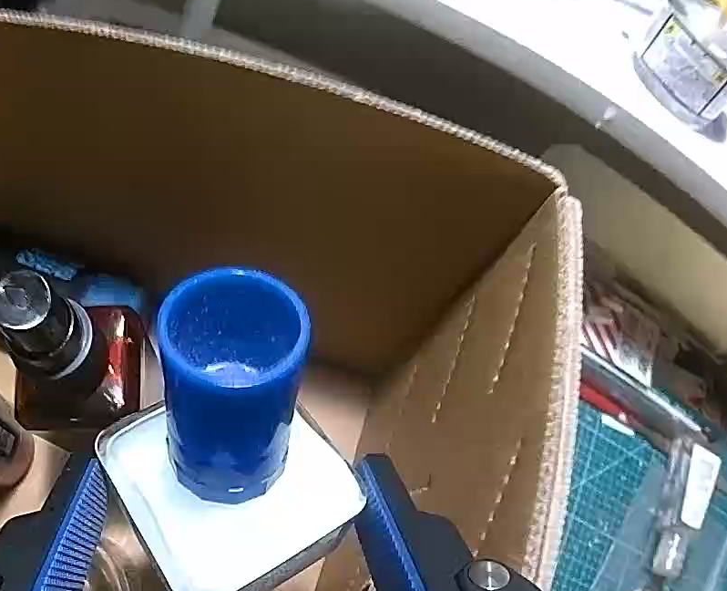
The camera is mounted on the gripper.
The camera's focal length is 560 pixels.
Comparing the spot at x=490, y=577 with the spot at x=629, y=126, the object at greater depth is the spot at x=629, y=126.
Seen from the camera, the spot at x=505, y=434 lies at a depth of 11.9 centimeters.
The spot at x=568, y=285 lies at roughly 11.9 centimeters from the camera.
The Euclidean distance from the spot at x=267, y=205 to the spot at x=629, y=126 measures 13.6 centimeters.
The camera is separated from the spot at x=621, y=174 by 29.0 centimeters.
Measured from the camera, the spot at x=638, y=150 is 19.2 centimeters away.
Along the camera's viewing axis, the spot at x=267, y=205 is 16.1 centimeters out.
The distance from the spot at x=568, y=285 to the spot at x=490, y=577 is 6.5 centimeters.
